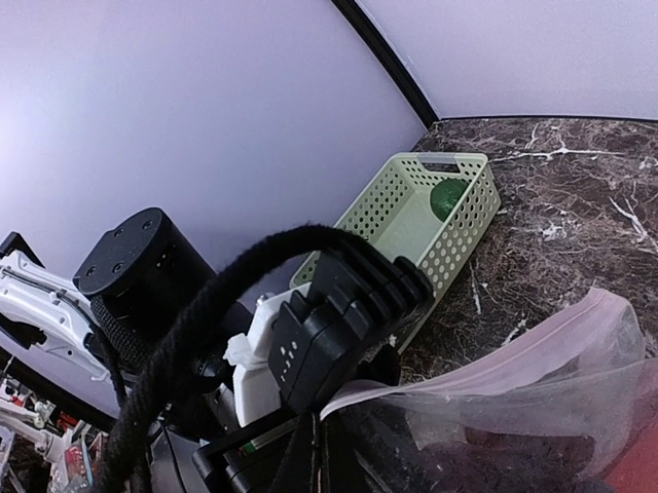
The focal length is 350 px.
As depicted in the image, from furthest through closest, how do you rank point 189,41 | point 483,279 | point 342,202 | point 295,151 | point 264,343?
point 342,202
point 295,151
point 189,41
point 483,279
point 264,343

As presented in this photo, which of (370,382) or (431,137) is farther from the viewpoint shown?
(431,137)

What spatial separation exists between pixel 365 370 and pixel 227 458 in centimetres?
6.3

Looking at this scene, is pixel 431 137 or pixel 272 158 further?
pixel 431 137

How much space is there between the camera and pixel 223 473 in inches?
4.26

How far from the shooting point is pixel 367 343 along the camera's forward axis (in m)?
0.07

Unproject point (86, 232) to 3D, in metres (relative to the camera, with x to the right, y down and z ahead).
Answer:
(-0.409, -0.026, 0.527)

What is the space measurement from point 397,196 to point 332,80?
0.965 ft

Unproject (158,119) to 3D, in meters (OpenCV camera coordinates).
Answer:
(-0.283, -0.225, 0.549)

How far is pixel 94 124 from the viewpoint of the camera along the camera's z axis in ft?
1.63

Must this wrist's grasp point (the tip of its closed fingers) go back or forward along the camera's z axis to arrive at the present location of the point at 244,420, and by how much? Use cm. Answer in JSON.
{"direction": "forward", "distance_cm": 2.9}

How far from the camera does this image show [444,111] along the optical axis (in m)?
0.75

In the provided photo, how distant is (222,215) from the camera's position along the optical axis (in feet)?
2.10

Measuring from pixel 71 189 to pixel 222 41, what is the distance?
384 mm

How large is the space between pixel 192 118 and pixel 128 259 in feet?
1.72

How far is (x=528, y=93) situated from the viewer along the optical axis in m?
0.52

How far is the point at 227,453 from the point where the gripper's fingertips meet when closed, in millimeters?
45

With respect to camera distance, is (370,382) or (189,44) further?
(189,44)

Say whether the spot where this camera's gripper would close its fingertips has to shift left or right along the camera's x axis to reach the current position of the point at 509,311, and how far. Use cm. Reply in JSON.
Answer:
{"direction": "right", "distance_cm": 21.6}

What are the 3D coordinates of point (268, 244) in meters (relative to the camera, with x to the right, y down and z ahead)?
(-0.011, 0.000, 0.075)

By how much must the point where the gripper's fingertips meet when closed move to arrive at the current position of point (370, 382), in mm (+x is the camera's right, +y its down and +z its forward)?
(15, -10, 9)

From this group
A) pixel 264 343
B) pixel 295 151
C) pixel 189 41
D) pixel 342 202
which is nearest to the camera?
pixel 264 343

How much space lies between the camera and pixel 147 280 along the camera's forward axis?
13.7 centimetres

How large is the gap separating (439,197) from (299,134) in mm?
331

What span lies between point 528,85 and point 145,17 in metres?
0.70

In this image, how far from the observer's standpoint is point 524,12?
1.305 ft

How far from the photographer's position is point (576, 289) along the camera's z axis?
0.31m
